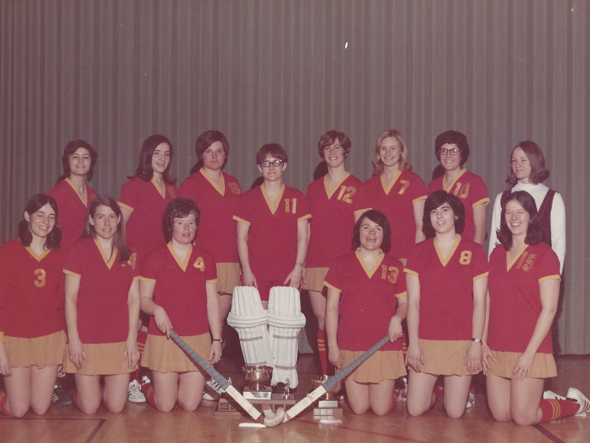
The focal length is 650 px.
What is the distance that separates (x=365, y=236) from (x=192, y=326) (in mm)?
988

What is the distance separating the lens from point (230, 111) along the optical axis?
5.08 m

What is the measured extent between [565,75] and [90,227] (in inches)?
149

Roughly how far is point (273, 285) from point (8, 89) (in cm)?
290

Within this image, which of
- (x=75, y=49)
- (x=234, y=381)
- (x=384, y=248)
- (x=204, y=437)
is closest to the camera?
(x=204, y=437)

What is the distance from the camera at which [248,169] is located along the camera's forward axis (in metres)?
5.09

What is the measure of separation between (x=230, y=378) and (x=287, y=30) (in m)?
2.65

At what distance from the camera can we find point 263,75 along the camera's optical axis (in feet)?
16.6

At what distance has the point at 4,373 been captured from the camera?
10.3 ft

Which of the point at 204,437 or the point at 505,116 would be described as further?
the point at 505,116

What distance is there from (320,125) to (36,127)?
2.22m

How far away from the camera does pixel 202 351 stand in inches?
130

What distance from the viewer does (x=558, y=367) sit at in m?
4.76

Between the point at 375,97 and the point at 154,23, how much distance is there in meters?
1.81

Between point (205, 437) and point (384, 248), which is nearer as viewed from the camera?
point (205, 437)

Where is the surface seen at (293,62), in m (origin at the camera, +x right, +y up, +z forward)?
(-0.01, 1.23, 5.07)

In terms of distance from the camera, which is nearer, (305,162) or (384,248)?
(384,248)

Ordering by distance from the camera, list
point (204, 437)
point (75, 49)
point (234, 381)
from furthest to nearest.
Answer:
point (75, 49)
point (234, 381)
point (204, 437)

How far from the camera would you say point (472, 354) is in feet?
10.4

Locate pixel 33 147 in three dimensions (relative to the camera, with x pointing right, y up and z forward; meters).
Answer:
(-2.05, 0.58, 5.06)

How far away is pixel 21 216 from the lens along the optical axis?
507 centimetres

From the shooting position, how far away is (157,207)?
3829 mm

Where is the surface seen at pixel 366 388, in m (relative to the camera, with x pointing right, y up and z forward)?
(0.37, -0.85, 3.34)
